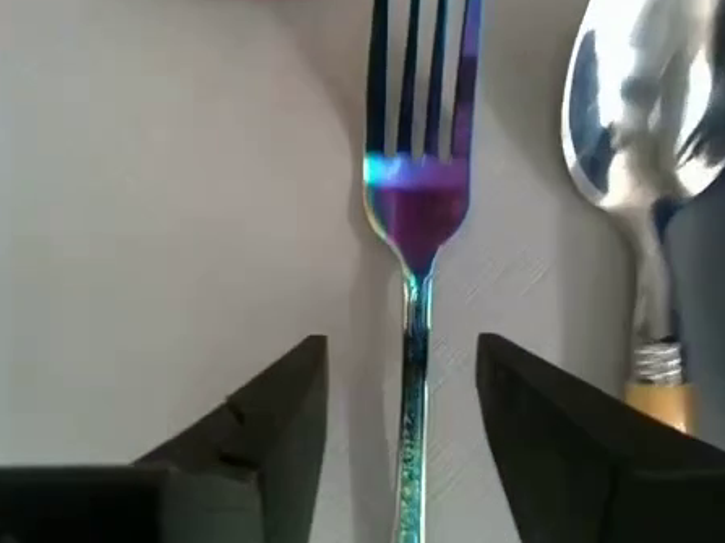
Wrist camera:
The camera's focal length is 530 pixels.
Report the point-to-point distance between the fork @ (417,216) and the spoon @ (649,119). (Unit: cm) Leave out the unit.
5.3
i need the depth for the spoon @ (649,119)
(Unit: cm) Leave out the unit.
11.1
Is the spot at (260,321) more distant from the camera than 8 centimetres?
Yes
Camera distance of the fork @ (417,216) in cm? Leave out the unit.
11.6
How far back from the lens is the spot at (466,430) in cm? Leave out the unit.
12.0
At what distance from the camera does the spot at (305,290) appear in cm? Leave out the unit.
12.1
